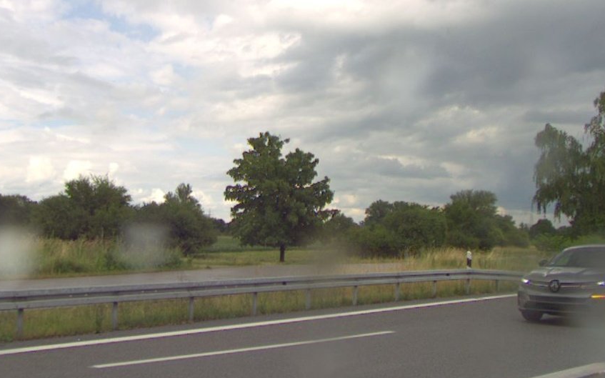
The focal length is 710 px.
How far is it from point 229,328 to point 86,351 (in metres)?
3.41

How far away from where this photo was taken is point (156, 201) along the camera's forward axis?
6743 centimetres

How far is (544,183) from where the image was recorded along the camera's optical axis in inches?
3263

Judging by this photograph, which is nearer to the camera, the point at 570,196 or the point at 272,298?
the point at 272,298

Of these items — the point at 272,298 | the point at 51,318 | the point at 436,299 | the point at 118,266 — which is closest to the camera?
the point at 51,318

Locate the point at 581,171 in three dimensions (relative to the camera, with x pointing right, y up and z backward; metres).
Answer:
(29.94, 1.65, -84.55)

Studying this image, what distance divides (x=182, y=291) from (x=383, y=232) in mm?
52493

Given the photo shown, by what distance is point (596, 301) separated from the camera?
13.8 metres

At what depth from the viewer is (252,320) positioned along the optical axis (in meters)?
13.5

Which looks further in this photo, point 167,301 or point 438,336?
point 167,301

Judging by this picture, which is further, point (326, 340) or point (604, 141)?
point (604, 141)

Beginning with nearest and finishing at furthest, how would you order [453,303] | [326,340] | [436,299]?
[326,340] < [453,303] < [436,299]

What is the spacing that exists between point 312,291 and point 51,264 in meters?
10.7

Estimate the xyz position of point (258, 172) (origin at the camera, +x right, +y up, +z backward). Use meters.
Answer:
(-3.43, 1.18, -53.55)

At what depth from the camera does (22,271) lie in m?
22.0

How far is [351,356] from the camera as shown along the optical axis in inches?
371

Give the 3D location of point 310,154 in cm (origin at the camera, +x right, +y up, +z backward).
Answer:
(44, 244, -5392)

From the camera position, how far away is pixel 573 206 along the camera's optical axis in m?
82.2

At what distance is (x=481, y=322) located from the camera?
1361 centimetres

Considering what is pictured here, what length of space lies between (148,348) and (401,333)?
439cm

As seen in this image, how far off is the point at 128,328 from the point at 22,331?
1.82 m

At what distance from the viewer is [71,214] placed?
176ft

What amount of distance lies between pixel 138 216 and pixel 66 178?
7722mm
